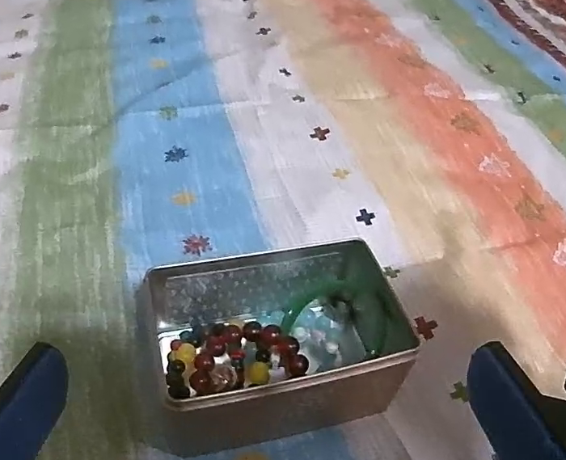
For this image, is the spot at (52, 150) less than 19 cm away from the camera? no
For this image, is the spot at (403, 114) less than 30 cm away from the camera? no
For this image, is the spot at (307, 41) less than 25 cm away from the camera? no
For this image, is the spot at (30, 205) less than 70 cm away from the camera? yes
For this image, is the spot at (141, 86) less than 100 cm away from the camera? yes
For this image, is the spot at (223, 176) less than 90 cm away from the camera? yes
